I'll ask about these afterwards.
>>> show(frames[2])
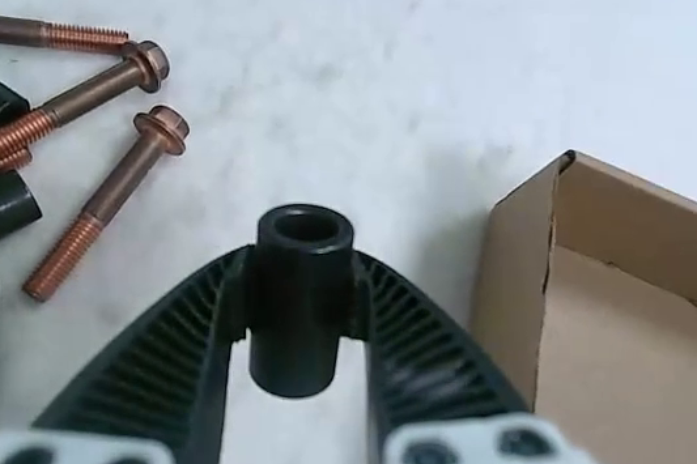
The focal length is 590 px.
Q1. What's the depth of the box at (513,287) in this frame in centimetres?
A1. 20.0 cm

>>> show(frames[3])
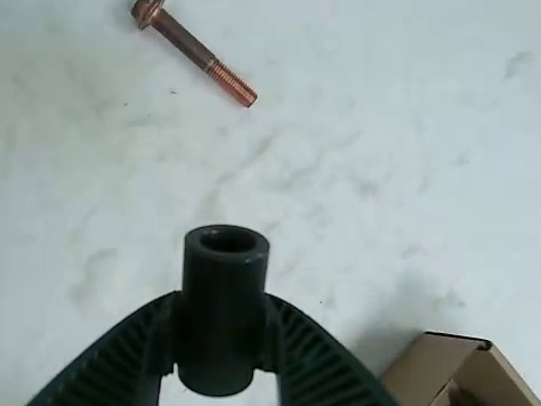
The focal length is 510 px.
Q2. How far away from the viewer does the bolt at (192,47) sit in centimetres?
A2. 26.1 cm

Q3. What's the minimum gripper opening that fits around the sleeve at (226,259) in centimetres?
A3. 2.3 cm

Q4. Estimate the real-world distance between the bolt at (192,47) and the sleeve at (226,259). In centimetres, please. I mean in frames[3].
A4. 17.7 cm

